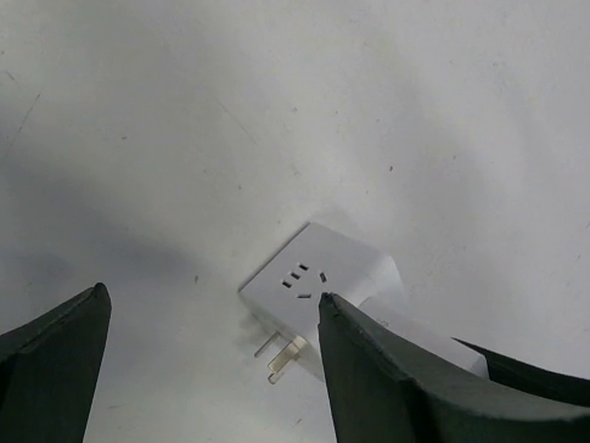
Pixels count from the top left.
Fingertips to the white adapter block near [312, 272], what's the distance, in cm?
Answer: About 10.5 cm.
